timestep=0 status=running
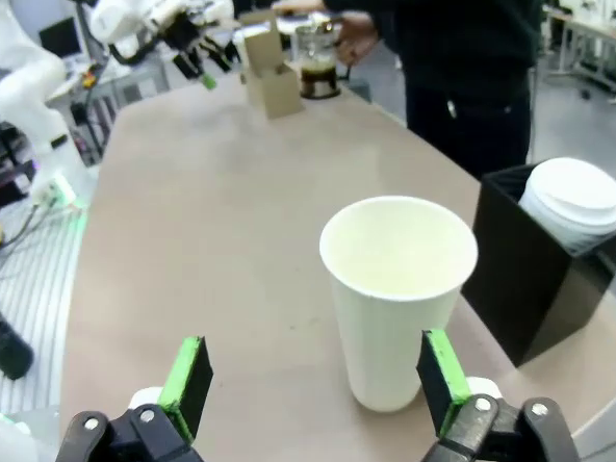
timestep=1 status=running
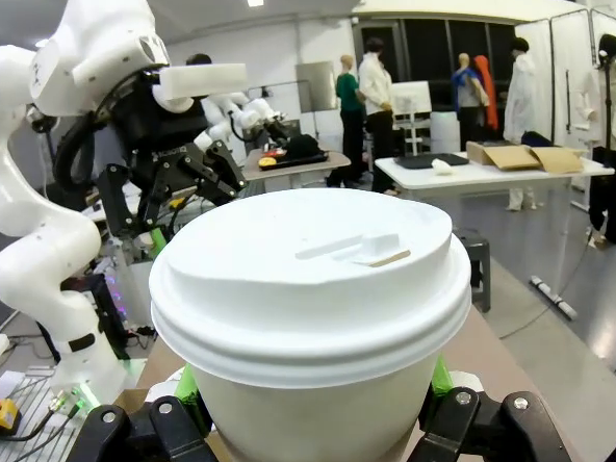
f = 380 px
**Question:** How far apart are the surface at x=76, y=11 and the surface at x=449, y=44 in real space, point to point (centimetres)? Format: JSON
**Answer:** {"estimate_cm": 681.2}

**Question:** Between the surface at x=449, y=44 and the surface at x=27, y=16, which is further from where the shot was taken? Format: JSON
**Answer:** {"estimate": "surface at x=449, y=44"}

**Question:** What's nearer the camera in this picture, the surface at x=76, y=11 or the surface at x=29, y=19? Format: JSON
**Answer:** {"estimate": "surface at x=76, y=11"}

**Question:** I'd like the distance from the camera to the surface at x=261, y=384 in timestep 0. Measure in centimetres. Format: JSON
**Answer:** {"estimate_cm": 31.8}

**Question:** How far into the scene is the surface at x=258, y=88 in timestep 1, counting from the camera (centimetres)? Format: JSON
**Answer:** {"estimate_cm": 580.4}

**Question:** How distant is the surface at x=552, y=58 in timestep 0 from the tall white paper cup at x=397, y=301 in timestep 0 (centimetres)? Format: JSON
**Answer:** {"estimate_cm": 643.4}

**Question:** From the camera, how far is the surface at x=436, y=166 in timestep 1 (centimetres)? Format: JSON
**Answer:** {"estimate_cm": 158.0}

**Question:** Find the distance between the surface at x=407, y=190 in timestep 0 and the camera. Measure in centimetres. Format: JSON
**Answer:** {"estimate_cm": 52.5}

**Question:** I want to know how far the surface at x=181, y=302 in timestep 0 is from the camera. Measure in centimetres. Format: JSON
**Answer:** {"estimate_cm": 40.5}

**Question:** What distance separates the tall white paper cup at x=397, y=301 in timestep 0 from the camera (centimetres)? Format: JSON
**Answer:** {"estimate_cm": 17.4}

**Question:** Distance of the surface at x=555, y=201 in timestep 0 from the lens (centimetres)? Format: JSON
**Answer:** {"estimate_cm": 24.2}

